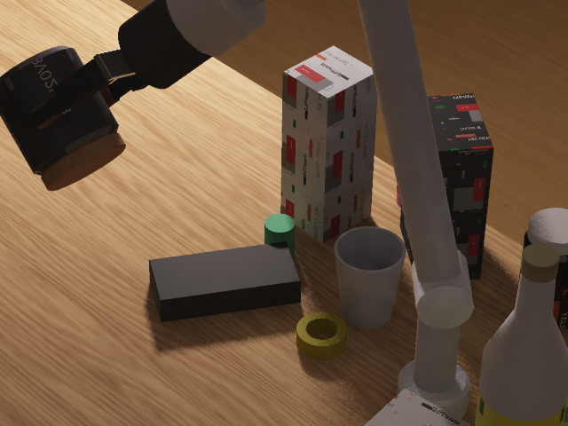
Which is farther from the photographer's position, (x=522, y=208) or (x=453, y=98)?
(x=522, y=208)

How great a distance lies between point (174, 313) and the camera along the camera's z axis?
1859 mm

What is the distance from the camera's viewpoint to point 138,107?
2158 millimetres

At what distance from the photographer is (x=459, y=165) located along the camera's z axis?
182.3 centimetres

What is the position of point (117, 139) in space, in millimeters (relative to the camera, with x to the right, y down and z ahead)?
(-140, -62, 1538)

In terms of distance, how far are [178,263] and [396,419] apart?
338 mm

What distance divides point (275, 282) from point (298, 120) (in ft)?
0.565

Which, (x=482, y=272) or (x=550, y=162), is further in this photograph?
(x=550, y=162)

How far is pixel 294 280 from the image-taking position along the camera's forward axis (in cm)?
187.0

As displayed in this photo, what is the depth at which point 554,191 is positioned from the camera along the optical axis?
10.474ft

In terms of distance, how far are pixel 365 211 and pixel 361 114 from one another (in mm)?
137

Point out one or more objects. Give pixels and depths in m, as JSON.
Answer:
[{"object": "jar", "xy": [67, 135], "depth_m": 1.512}]

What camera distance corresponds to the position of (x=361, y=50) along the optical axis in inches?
139.12

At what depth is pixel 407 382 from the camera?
174.9 cm

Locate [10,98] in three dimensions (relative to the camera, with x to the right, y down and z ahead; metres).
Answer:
(-0.228, -0.095, 1.523)

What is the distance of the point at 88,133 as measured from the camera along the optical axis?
4.974 feet

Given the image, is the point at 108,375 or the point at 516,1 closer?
the point at 108,375

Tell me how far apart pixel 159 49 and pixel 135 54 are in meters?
0.022
